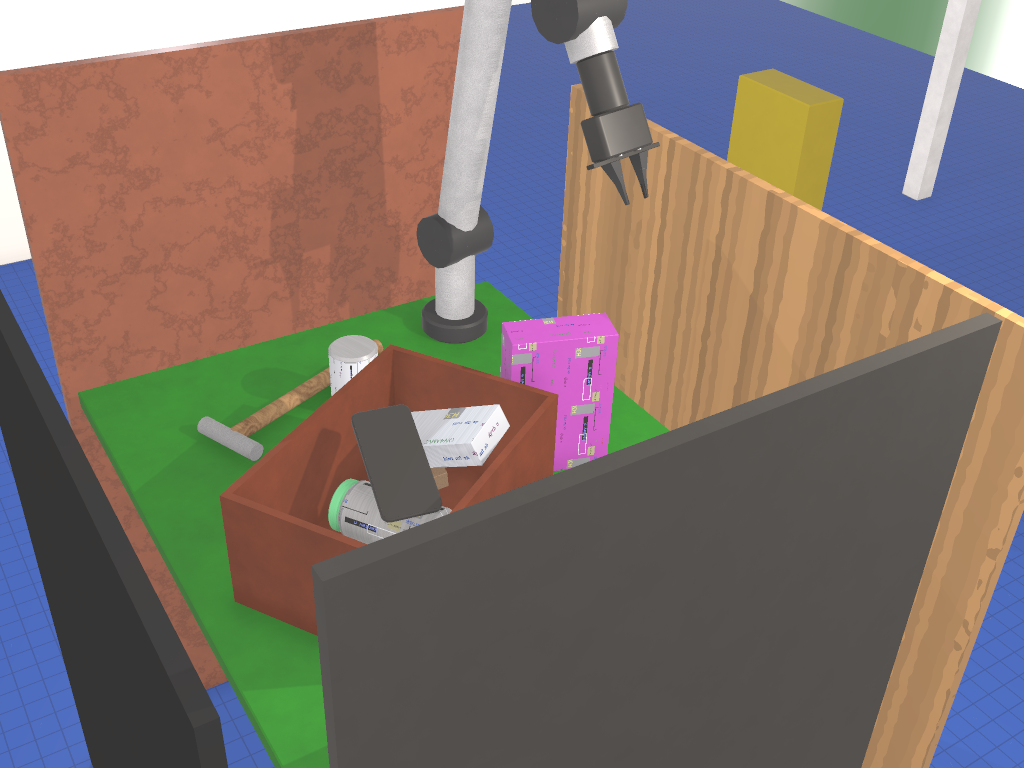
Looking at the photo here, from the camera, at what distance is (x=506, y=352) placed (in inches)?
61.12

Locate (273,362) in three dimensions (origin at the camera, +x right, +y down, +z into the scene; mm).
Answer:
(-391, -35, 1866)

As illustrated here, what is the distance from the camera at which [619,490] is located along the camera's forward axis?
0.975 metres

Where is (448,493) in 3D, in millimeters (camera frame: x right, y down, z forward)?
(-89, 154, 1596)

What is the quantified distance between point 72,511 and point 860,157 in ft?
14.147

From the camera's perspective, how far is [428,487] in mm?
1406

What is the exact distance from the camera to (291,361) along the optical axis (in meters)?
1.870

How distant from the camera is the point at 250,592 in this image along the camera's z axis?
54.66 inches

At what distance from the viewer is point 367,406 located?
157.1cm

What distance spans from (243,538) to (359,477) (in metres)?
0.291

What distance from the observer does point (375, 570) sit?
86.0cm

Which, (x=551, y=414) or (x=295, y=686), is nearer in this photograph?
(x=295, y=686)

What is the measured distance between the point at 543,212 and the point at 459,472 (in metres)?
2.783

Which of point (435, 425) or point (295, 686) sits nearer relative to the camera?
point (295, 686)

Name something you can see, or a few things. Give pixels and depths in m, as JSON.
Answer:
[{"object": "phone", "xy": [396, 463], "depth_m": 1.419}, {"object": "hammer", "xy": [264, 417], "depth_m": 1.703}]

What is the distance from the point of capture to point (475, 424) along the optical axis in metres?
1.452

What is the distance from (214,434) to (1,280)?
2454 mm

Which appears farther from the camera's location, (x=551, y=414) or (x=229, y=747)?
(x=229, y=747)
